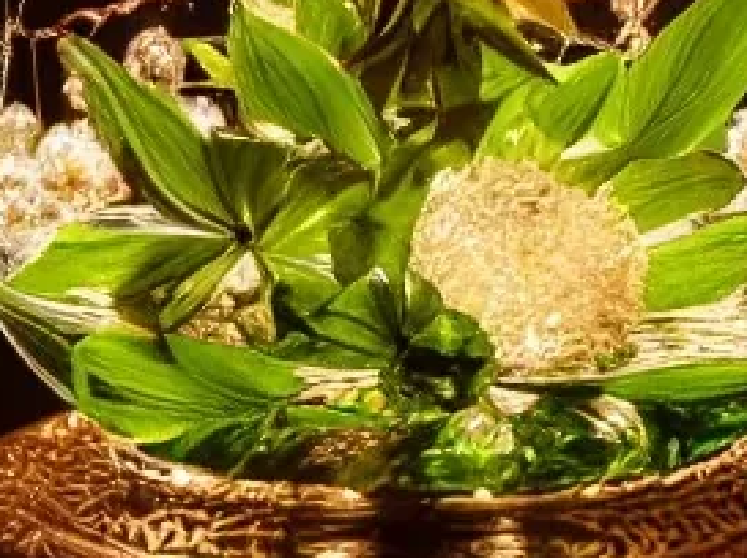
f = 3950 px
**Let me know the depth of the spot at pixel [236, 329].
(A) 99.3 centimeters
(B) 302.8 centimeters
(C) 173.4 centimeters
(D) 528.9 centimeters**
A

**please estimate depth for the glass globe
(A) 97.2 centimeters
(B) 190.7 centimeters**
A

**Length of the straight line joining the glass globe near [433, 17] and the green leaf near [173, 384]?
(A) 16.6 centimeters
(B) 11.1 centimeters
(C) 4.9 centimeters
(D) 7.4 centimeters**
B

**What's the camera depth reading for the green leaf near [173, 384]?
(A) 97.3 centimeters
(B) 47.9 centimeters
(C) 23.5 centimeters**
A

**Please report the distance between the lens and the spot at pixel [206, 83].
(A) 101.5 centimeters
(B) 169.8 centimeters**
A

